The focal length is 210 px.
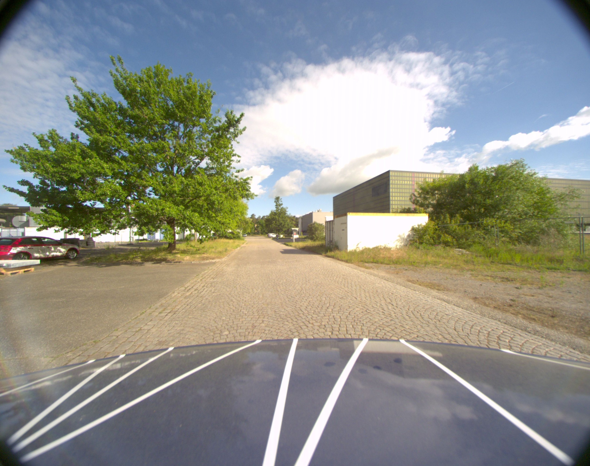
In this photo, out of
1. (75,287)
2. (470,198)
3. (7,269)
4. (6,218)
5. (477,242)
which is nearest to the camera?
(75,287)

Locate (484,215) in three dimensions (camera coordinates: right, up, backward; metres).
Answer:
(15.11, 1.61, -16.59)

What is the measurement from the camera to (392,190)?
97.5ft

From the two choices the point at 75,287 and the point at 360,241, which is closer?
the point at 75,287

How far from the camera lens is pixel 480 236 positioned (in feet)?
44.4

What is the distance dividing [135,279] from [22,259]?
8.09 m

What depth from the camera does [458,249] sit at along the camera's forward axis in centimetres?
1305

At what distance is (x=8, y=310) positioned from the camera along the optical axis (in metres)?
4.55

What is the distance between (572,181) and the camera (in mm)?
35821

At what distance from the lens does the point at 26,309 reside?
4.67 m

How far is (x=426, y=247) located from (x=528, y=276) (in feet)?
18.1

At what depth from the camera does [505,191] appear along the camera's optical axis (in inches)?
582

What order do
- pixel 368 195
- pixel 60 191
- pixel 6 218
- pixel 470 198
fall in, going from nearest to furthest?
pixel 60 191 < pixel 470 198 < pixel 368 195 < pixel 6 218

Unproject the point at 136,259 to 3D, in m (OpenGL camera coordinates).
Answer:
(-8.86, -1.32, -11.51)

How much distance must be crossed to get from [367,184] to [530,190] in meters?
23.9

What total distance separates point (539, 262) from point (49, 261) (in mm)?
26023

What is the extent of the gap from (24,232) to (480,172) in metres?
67.4

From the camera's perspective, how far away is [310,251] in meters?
17.8

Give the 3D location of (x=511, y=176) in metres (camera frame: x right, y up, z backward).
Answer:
(14.76, 4.03, -14.23)

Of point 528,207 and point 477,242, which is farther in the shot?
point 528,207

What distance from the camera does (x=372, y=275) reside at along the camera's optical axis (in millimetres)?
7960

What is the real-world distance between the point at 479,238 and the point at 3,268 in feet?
76.5

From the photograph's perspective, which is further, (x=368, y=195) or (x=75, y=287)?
(x=368, y=195)
